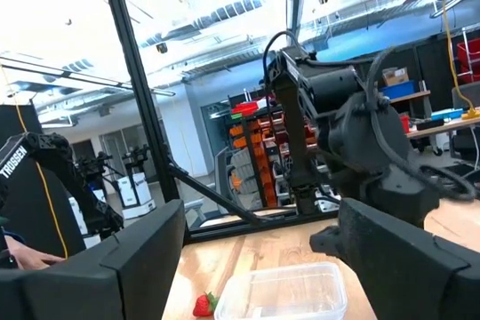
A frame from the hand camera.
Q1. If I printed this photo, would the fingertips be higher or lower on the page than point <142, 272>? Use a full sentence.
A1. In the photo, the fingertips appear higher than point <142, 272>.

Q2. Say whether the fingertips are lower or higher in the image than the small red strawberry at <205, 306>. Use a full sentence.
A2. In the image, the fingertips appear higher than the small red strawberry at <205, 306>.

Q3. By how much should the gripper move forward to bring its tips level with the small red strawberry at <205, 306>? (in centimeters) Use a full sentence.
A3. The small red strawberry at <205, 306> lies ahead of the gripper tips, along the gripper axis, by 25.7 cm.

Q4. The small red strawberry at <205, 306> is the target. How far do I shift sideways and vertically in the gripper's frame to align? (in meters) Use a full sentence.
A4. The sideways and vertical offset from the gripper's axis to the small red strawberry at <205, 306> is 0.055 m to the left and 0.328 m down.

